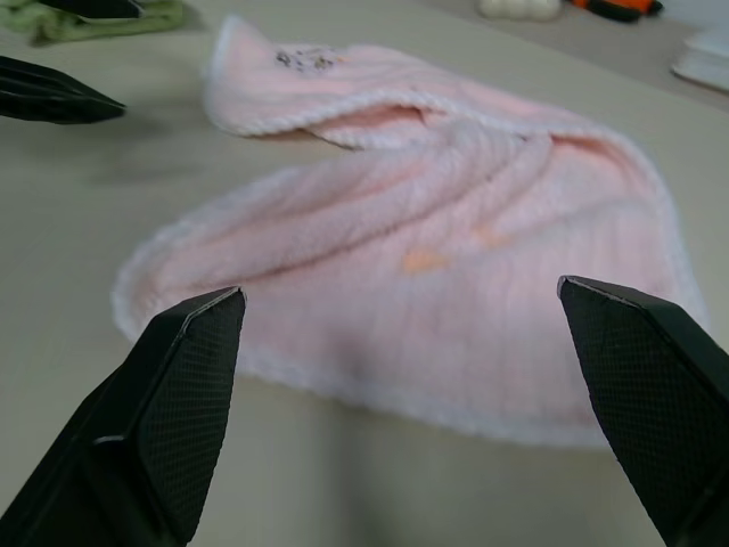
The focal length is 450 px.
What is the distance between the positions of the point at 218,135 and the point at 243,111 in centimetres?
2.4

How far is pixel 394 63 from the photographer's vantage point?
0.316m

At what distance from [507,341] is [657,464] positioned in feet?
0.335

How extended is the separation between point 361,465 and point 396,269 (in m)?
0.085

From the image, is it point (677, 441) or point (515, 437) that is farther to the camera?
point (515, 437)

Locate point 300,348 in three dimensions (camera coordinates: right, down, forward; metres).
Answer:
(-0.022, 0.027, 0.163)

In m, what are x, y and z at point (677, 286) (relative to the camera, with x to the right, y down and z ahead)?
(0.137, 0.005, 0.192)

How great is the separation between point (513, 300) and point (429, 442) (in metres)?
0.073

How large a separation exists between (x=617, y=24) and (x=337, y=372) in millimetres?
537

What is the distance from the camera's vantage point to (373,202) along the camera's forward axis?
0.202 meters

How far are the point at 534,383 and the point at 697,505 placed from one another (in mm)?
98

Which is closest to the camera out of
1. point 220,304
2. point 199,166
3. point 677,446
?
point 677,446

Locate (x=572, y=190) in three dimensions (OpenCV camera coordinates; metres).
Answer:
(0.116, -0.046, 0.245)

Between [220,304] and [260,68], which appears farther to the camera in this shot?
[260,68]

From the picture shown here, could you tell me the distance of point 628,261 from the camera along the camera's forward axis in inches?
7.99

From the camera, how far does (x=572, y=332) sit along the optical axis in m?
0.099

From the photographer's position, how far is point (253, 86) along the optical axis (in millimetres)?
317

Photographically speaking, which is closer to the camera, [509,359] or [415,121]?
[509,359]

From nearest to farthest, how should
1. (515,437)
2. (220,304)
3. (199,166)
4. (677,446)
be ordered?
(677,446) → (220,304) → (515,437) → (199,166)

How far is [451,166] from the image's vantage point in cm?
21.5

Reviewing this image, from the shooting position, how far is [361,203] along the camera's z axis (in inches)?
7.90

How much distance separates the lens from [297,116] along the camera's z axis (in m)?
0.273

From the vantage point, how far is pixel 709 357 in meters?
0.063
